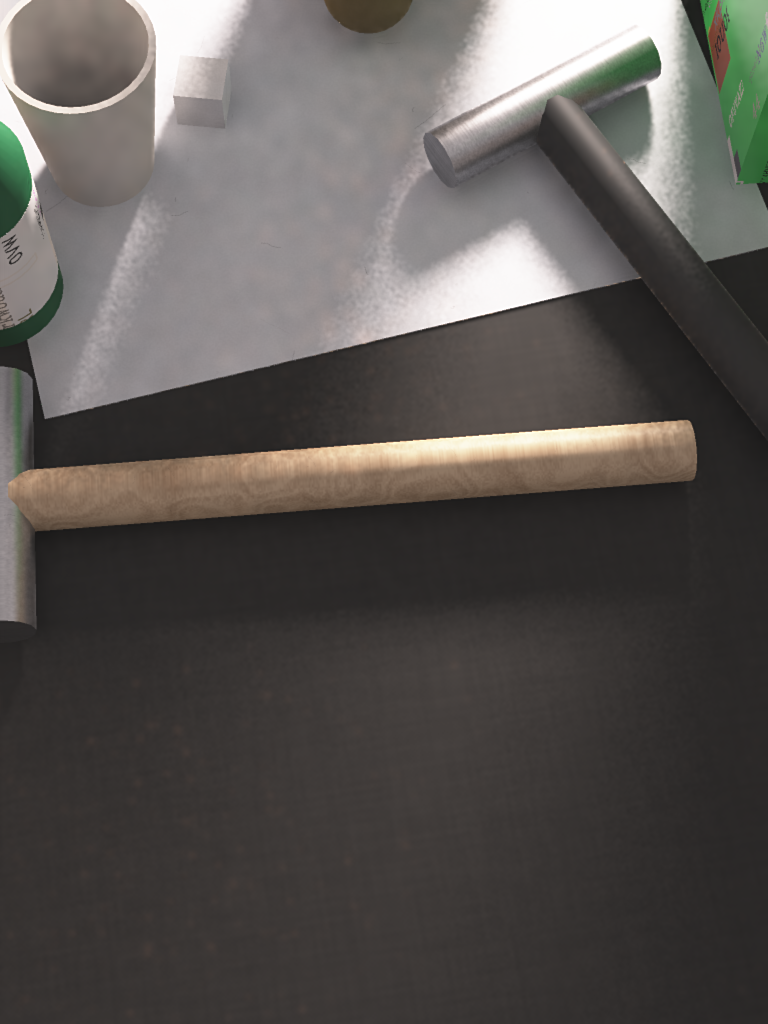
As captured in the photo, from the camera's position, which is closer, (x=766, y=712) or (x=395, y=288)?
(x=766, y=712)

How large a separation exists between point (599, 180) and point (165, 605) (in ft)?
0.854

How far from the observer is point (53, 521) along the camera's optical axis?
714mm

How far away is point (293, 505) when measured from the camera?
2.360 ft

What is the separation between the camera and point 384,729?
27.58 inches

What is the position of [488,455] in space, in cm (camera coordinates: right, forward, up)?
(4.2, 71.8, 2.3)

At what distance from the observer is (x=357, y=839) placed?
0.684 meters

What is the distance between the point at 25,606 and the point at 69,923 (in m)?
0.122

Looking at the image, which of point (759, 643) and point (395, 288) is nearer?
point (759, 643)

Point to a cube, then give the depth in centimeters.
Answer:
(202, 91), 78.7 centimeters

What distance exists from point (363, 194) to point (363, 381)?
0.092 meters

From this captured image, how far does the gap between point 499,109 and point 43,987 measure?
41.1 centimetres

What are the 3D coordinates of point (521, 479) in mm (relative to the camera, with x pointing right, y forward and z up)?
(55, 720, 13)

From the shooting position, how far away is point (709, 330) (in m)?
0.743

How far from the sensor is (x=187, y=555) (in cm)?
72.7

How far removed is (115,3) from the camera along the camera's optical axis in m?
0.734

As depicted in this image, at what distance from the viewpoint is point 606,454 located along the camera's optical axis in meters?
0.720
